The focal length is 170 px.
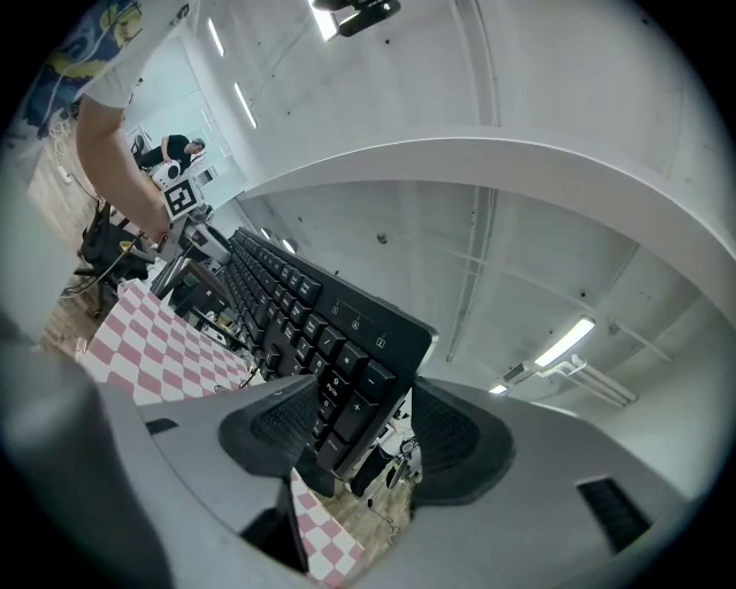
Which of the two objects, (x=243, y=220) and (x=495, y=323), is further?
(x=243, y=220)

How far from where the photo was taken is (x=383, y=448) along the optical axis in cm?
167.0

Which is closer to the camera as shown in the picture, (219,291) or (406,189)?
(219,291)

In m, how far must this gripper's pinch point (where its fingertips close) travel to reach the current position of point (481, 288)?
3.13

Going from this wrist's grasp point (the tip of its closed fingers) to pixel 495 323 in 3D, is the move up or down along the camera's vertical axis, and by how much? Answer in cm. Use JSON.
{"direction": "down", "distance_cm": 56.9}

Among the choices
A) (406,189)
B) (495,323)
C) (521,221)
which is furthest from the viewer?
(495,323)

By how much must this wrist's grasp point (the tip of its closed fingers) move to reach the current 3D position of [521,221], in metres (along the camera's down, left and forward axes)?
(-0.834, -1.746, 1.371)

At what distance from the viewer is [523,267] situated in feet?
5.86

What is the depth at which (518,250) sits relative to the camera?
172.1 centimetres

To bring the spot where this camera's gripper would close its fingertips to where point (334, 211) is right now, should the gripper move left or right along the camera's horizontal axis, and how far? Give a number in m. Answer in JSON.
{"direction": "left", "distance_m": 0.785}

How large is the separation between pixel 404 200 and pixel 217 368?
3.03m

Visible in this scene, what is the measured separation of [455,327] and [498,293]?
1.70 m

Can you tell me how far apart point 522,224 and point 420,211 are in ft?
4.88

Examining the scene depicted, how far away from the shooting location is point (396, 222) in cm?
310.1

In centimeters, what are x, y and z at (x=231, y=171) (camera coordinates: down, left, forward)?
(-334.9, 376.8, 356.2)

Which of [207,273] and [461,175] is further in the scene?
[207,273]

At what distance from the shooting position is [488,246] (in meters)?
2.01

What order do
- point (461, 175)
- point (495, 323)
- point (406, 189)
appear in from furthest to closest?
point (495, 323)
point (406, 189)
point (461, 175)

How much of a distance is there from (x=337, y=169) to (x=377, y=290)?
179.70 inches

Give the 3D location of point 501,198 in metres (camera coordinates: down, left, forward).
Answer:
(-1.013, -1.483, 1.473)

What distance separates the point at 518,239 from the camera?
1.64 m

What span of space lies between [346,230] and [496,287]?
3.57 meters

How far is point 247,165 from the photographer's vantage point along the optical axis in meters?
3.48

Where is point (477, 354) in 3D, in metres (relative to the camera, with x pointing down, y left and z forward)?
(1.641, -2.874, 3.866)

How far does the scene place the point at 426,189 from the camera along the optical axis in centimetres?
220.6

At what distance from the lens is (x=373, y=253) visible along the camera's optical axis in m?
4.32

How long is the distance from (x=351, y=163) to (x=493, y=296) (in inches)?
110.27
